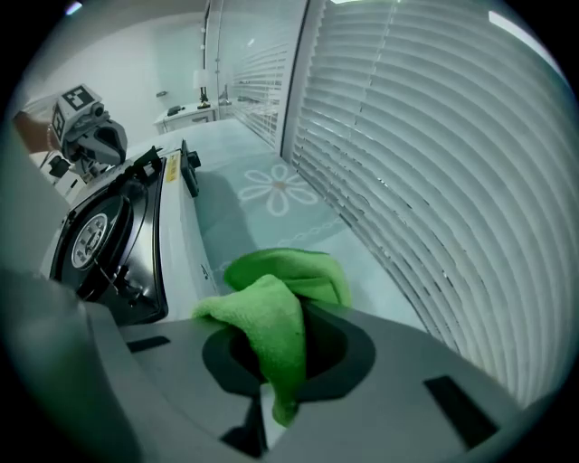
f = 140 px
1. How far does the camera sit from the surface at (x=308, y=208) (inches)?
~9.5 inches.
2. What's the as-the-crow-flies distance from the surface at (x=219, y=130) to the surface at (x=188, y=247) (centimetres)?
~55.9 centimetres.
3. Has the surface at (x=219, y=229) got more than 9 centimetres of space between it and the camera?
Yes.
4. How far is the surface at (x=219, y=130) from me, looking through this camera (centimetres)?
~42.2 centimetres.
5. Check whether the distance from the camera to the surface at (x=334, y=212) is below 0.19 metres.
No.
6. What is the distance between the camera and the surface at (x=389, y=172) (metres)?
~0.157 metres.
